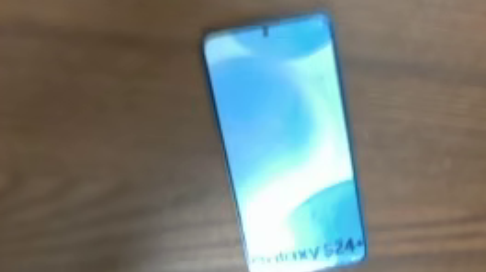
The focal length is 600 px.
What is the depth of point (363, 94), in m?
0.35
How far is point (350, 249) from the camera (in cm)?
37.1
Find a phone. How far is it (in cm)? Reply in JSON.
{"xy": [273, 74], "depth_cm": 33.8}
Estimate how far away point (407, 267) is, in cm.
38.7
